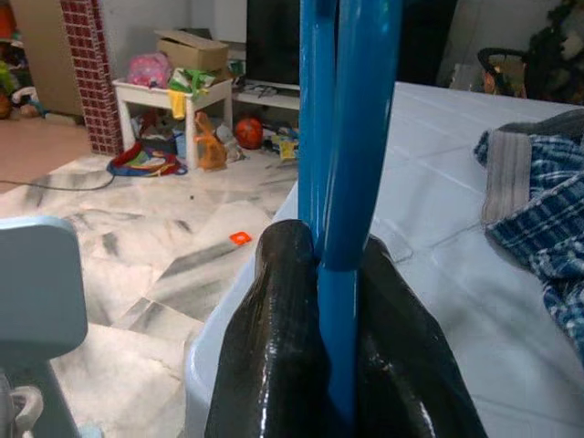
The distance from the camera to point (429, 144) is 17.8 in.
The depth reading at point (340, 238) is 2.5 in.
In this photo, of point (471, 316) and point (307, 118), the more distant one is point (471, 316).
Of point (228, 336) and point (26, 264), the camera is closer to point (228, 336).
